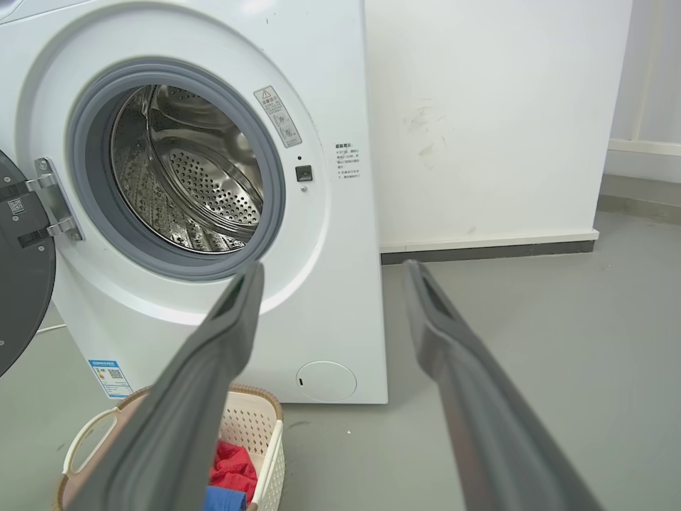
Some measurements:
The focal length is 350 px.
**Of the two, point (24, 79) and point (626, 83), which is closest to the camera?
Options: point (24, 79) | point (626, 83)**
point (24, 79)

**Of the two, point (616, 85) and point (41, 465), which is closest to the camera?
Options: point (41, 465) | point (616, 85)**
point (41, 465)

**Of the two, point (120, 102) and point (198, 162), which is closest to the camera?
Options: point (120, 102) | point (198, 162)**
point (120, 102)

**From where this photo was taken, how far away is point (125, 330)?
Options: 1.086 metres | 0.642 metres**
0.642 metres

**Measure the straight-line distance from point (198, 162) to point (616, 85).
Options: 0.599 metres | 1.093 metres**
1.093 metres

